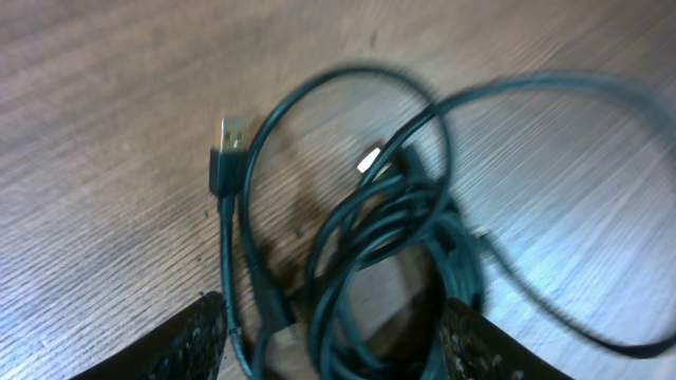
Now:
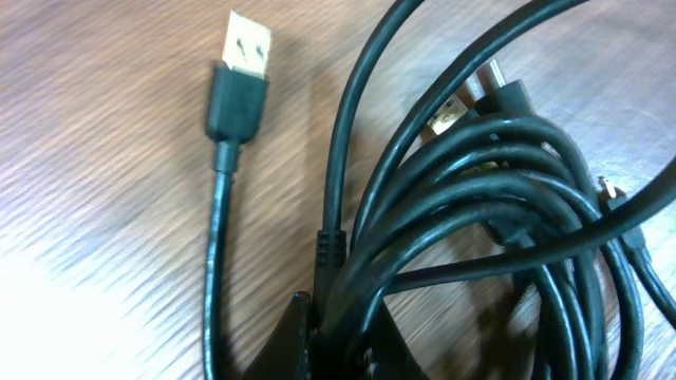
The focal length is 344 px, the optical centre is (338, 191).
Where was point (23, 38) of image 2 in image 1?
[118, 99]
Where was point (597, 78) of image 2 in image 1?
[478, 155]
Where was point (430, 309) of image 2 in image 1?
[360, 295]
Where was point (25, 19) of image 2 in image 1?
[121, 88]
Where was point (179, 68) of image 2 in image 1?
[213, 126]
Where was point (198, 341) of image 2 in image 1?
hidden
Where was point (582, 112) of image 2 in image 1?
[467, 175]
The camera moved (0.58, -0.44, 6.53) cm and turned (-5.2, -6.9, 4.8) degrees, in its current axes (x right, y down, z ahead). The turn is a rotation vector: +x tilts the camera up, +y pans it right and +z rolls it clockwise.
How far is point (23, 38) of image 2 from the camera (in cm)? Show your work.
Same point in image 1: (118, 99)
Lens distortion: small
Corrected for the turn = (118, 99) rotated by (5.2, 6.9, -4.8) degrees = (160, 89)
Shift in x = 160 - 23 = 137 px
Pixels from centre = 160 - 338 = -178 px
Depth = (focal length * move right - pixels from centre * move ahead) / shift = (344 * 0.58 - (-178) * 6.53) / 137 = (199.52 - (-1162.34)) / 137 = 1361.86 / 137 = 9.9 cm
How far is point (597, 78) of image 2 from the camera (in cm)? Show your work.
Same point in image 1: (478, 155)
Lens distortion: small
Corrected for the turn = (478, 155) rotated by (5.2, 6.9, -4.8) degrees = (527, 106)
Shift in x = 527 - 597 = -70 px
Pixels from centre = 527 - 338 = 189 px
Depth = (focal length * move right - pixels from centre * move ahead) / shift = (344 * 0.58 - 189 * 6.53) / (-70) = (199.52 - 1234.17) / (-70) = -1034.65 / (-70) = 14.8 cm
